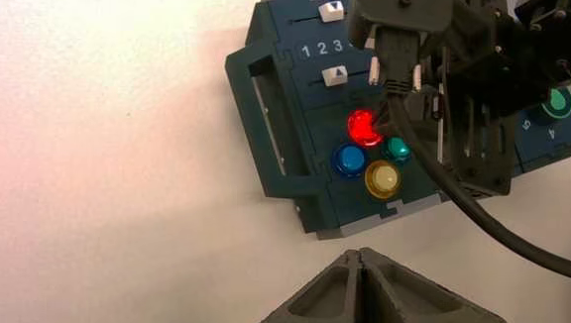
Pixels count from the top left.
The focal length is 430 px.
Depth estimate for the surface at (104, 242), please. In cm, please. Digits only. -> 39.4
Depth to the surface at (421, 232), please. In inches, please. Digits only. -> 18.0
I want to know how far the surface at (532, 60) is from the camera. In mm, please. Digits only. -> 219
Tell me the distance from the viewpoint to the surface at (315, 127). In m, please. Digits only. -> 0.362
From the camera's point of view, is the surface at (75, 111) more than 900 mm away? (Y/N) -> N
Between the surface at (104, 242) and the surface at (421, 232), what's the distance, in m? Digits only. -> 0.317
